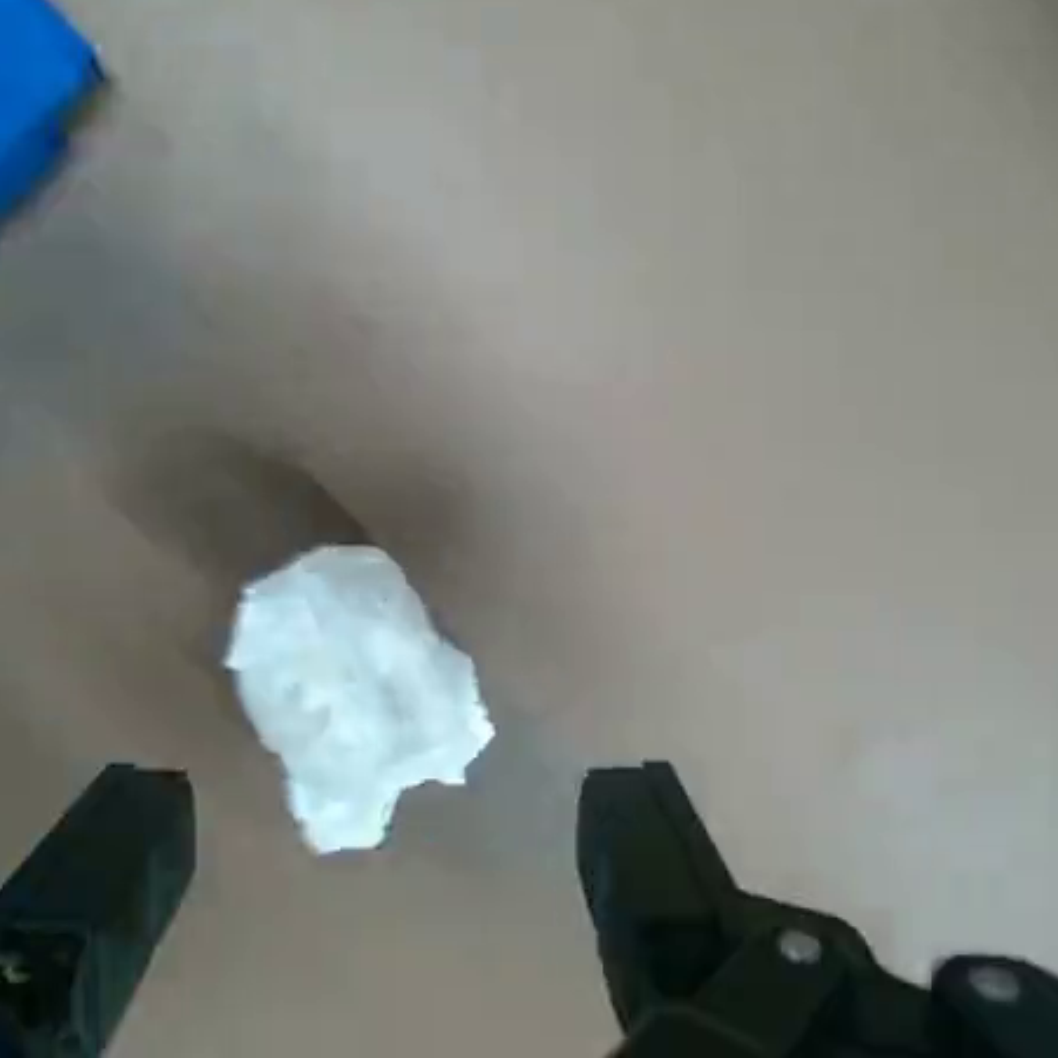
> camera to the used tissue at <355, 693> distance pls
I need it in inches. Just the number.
10.2
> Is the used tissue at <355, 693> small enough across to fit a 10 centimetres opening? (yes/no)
Yes
